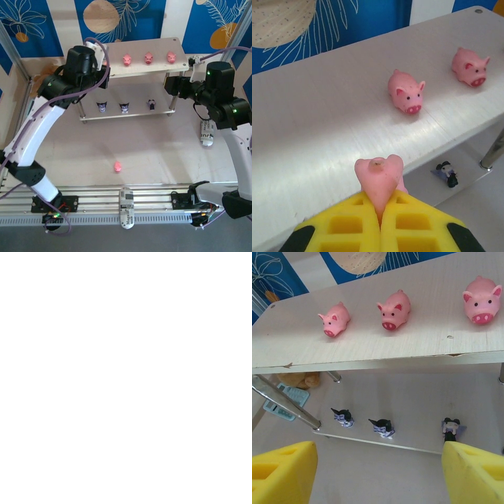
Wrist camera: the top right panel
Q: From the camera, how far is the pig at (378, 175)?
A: Depth: 0.084 m.
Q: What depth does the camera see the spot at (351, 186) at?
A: The depth is 0.169 m.
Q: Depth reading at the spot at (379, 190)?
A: Depth: 0.082 m.
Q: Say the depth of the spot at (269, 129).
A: 0.204 m from the camera.
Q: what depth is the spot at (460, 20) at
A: Approximately 0.331 m.
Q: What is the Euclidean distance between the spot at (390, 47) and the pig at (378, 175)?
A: 0.242 m or so.
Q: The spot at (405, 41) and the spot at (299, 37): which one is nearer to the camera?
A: That's the spot at (405, 41).
